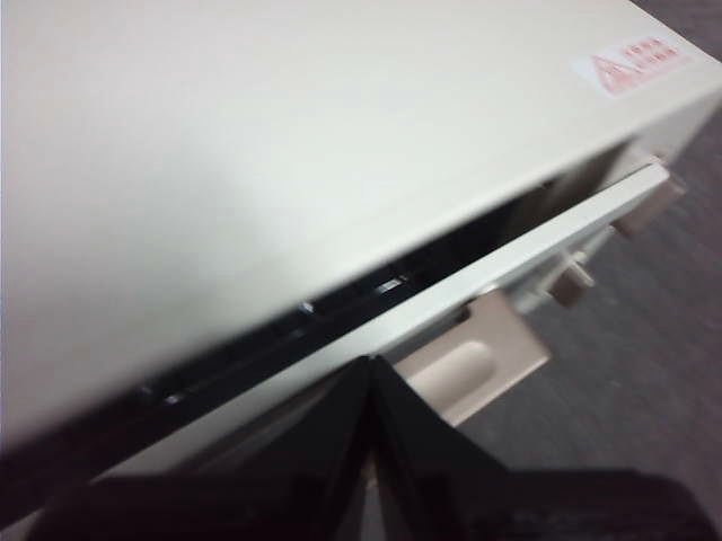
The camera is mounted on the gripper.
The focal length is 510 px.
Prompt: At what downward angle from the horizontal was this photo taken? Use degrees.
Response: 59

